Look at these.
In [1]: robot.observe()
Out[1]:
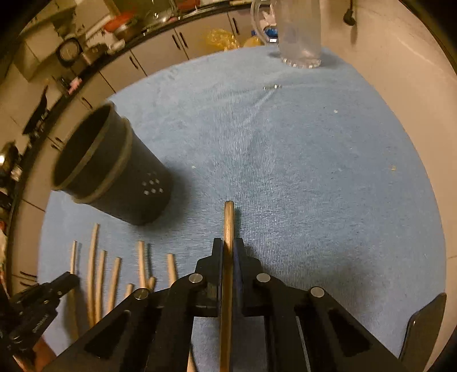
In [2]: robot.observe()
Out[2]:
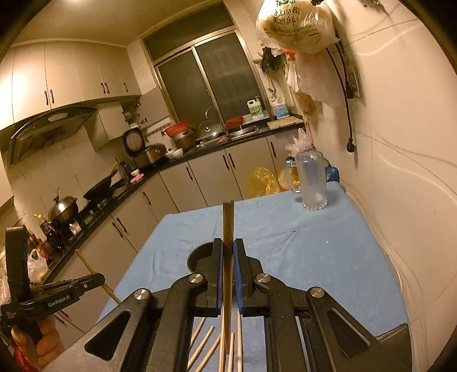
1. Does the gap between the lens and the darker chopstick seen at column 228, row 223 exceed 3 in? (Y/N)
Y.
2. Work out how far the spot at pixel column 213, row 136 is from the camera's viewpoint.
~76.7 in.
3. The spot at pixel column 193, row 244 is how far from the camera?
~19.9 in.
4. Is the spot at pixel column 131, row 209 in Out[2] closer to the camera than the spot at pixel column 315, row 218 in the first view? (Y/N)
N.
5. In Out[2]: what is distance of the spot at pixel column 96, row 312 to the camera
~26.8 in.
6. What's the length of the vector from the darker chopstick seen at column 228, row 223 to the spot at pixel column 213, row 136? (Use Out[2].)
~77.7 in.
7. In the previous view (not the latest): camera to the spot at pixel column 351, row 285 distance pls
~3.9 in.
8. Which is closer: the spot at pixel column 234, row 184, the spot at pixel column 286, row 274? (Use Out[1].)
The spot at pixel column 286, row 274.
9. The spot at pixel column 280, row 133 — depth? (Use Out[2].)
~51.0 in.
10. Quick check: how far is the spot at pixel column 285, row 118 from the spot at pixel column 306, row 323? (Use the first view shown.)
~7.5 in.
